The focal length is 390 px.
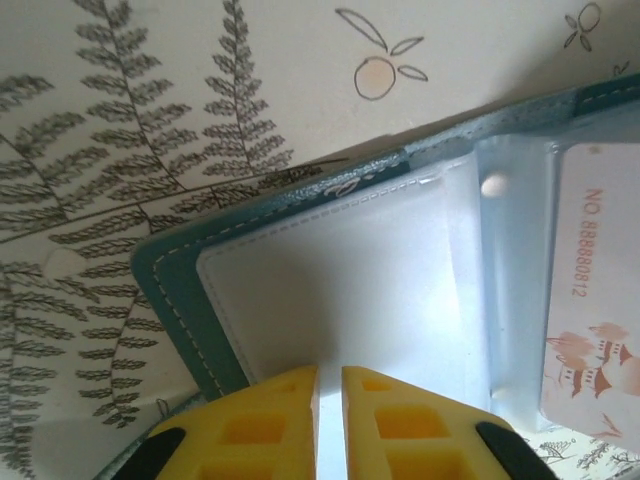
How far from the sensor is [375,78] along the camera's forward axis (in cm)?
7.5

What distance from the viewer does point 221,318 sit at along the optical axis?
8.2 centimetres

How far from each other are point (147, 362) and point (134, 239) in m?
0.03

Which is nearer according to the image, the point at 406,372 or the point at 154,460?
the point at 154,460

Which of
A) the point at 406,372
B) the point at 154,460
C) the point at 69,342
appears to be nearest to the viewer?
the point at 154,460

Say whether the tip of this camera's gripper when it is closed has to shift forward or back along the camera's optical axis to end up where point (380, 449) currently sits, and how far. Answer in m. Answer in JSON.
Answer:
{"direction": "back", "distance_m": 0.037}

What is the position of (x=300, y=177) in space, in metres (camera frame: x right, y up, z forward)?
(-0.005, 0.013, 0.079)

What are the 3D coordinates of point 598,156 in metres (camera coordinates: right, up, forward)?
(0.049, 0.015, 0.069)

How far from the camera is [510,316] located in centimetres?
9.9

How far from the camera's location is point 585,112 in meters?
0.09

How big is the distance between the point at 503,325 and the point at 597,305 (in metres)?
0.03

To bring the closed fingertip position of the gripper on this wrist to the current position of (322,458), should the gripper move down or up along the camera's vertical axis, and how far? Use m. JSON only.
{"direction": "down", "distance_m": 0.028}

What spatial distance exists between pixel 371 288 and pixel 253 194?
3.4 centimetres

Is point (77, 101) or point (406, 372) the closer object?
point (77, 101)

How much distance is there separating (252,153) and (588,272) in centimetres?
7.1

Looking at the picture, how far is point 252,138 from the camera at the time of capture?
73 mm

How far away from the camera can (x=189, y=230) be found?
0.07 metres

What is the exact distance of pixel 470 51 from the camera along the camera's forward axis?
7.9cm

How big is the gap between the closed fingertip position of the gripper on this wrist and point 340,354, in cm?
0.7

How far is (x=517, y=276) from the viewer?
0.09 m

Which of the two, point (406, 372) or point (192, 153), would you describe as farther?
point (406, 372)

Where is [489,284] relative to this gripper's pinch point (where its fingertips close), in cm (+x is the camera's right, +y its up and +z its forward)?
(4.0, 2.3, 0.5)

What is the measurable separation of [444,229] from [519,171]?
0.065 ft

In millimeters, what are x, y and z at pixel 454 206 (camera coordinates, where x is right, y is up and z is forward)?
(30, 8, 88)

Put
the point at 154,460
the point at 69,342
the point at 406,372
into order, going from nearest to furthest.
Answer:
the point at 154,460, the point at 69,342, the point at 406,372

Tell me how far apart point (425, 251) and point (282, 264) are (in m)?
0.03

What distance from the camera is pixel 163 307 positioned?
0.261 feet
